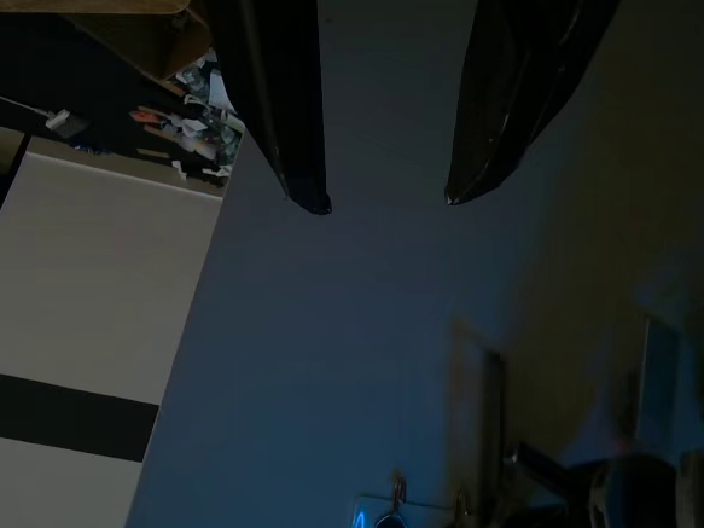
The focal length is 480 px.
Estimate how far from the lens point 275,143 is. Tell me briefly. Depth: 3.3 in.
Distance of point 207,465 from the lens? Tell me briefly. 13.0 in.
distance camera point 318,328
Tell me briefly. Close to 14.6 in.
